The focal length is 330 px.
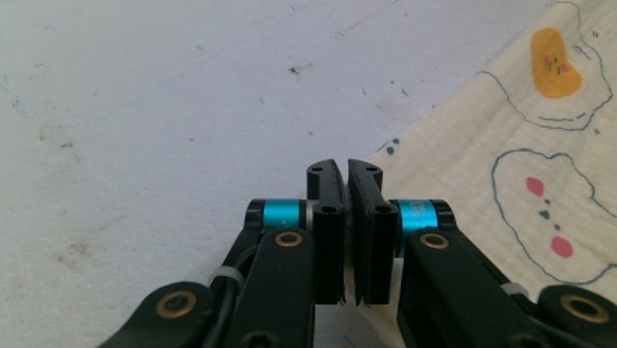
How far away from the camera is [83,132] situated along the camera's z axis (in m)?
0.154

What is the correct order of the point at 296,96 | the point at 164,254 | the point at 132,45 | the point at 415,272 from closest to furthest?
the point at 415,272, the point at 164,254, the point at 296,96, the point at 132,45

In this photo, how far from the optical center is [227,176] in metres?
0.141

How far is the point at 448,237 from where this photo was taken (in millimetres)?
72

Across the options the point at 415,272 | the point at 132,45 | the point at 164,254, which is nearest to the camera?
the point at 415,272

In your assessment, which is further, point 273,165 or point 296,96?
point 296,96

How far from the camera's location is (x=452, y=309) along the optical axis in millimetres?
53

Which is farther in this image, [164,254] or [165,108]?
[165,108]

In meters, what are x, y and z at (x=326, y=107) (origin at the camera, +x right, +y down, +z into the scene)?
(0.009, -0.033, 0.162)

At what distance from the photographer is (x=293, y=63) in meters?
0.180

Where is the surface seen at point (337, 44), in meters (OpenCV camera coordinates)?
(0.017, -0.075, 0.188)

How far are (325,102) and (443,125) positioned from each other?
5.8 cm

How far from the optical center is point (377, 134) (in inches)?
6.04

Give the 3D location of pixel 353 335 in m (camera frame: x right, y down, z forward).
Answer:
(0.014, 0.051, 0.103)

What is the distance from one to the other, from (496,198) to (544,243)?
0.024 meters

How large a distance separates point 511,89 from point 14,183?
0.238 m

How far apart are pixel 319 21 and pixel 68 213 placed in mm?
166

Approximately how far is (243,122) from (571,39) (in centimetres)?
19.7

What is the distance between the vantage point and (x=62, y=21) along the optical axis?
0.200 m

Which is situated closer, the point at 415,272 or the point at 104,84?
the point at 415,272

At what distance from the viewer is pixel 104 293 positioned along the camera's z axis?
11.5 cm

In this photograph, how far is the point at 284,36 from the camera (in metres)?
0.192
